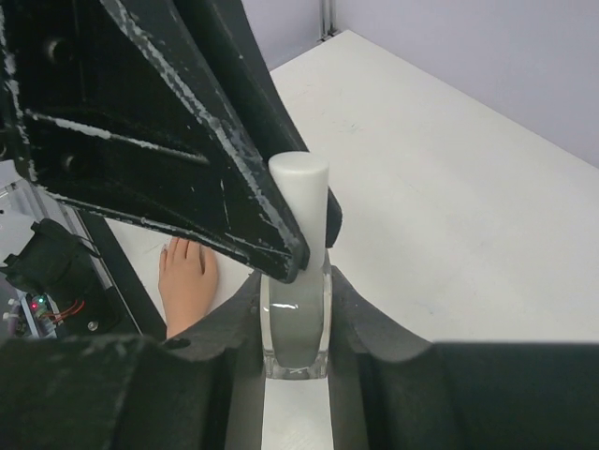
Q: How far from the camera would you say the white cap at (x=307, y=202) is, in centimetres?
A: 9.4
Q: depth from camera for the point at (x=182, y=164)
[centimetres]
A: 9.7
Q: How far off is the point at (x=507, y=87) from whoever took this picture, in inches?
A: 26.2
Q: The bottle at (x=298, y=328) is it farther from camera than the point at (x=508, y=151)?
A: nope
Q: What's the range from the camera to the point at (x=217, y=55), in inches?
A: 3.7
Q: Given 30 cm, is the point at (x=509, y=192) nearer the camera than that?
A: nope
